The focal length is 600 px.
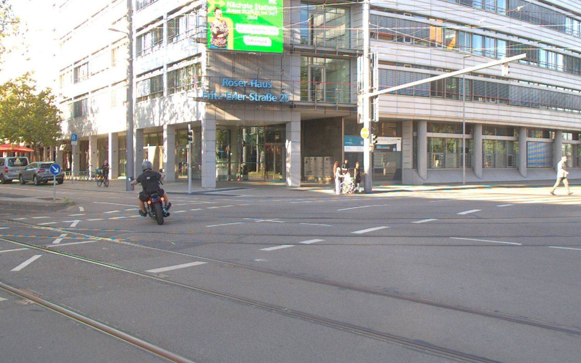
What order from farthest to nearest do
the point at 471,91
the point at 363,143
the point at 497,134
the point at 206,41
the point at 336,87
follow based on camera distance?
the point at 497,134
the point at 471,91
the point at 363,143
the point at 336,87
the point at 206,41

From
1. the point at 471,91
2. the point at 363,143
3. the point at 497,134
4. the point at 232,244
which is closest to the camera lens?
the point at 232,244

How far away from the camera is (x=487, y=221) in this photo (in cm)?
1489

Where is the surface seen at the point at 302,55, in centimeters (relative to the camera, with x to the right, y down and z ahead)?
(78, -757, 3757)

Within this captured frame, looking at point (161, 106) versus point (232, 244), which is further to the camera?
point (161, 106)

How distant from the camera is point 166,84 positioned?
133ft

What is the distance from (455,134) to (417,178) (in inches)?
209

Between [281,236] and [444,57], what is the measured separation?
3250cm

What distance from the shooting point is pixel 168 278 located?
24.9 feet

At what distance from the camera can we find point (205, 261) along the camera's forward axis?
912 centimetres

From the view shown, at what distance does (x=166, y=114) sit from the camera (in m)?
40.5

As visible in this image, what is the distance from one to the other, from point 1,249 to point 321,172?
32755 mm

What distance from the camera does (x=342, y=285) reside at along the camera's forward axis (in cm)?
720

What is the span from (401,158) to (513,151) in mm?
12517

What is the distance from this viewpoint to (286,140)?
3739 cm

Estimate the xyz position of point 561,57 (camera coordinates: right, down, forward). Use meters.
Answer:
(23.63, -10.29, 51.39)

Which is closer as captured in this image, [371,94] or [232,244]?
[232,244]

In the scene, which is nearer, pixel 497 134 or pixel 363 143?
pixel 363 143

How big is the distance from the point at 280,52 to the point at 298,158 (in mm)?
6251

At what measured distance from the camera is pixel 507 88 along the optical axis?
45.8m

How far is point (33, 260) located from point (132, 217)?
286 inches

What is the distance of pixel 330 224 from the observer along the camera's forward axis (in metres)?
14.2

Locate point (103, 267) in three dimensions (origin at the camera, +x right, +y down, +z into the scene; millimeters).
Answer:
(-2635, 1150, 8572)
